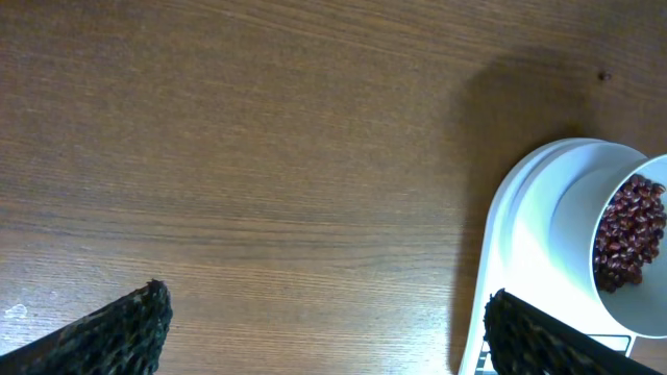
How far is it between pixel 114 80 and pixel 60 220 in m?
0.10

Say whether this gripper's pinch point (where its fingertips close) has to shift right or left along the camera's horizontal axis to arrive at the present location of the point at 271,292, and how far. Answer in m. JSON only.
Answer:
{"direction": "left", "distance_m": 0.048}

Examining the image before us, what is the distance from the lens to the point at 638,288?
25.5 centimetres

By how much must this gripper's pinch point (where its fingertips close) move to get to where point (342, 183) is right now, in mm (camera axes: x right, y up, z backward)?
(7, 37, -167)

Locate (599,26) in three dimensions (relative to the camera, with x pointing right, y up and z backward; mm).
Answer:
(226, 138, -284)

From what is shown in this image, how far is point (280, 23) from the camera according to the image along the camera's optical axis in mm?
243

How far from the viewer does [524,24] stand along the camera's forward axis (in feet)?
0.90

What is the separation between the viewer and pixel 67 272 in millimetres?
236

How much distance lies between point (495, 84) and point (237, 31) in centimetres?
20.5

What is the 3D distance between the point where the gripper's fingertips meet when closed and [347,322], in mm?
193

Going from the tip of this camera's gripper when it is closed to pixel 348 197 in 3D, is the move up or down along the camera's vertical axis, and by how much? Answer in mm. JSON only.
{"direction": "up", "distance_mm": 27}

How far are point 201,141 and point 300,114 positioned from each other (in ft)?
0.24

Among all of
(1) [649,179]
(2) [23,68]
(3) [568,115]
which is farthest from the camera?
(3) [568,115]

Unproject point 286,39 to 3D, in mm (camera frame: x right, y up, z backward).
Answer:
(-35, 109, -245)

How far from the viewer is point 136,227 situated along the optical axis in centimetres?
24.1

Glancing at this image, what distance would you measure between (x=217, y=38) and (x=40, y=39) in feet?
0.37

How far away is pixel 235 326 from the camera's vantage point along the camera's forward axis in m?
0.26

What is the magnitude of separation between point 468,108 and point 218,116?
0.637 feet

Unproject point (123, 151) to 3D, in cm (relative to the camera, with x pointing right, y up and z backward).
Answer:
(-14.7, 2.6, -23.5)

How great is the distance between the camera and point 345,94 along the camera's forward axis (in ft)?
0.84

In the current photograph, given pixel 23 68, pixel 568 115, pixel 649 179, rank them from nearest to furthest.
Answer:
pixel 23 68 → pixel 649 179 → pixel 568 115

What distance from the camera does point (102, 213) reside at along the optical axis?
0.24m

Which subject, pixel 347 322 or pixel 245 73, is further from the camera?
pixel 347 322

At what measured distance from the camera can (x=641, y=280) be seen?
25.7cm

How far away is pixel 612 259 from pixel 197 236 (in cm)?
30.9

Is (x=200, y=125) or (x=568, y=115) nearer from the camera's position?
(x=200, y=125)

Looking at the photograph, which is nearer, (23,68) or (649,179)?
(23,68)
